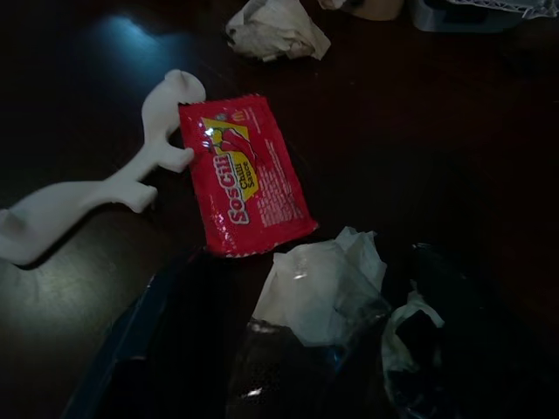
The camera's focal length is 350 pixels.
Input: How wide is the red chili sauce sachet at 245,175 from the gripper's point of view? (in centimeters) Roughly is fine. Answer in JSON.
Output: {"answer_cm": 3}
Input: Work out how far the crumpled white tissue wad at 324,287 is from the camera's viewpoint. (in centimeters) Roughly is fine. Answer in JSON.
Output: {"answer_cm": 9}
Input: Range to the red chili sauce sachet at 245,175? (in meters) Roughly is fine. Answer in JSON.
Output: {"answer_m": 0.12}
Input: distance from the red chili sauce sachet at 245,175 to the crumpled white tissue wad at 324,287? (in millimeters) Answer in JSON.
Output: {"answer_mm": 45}
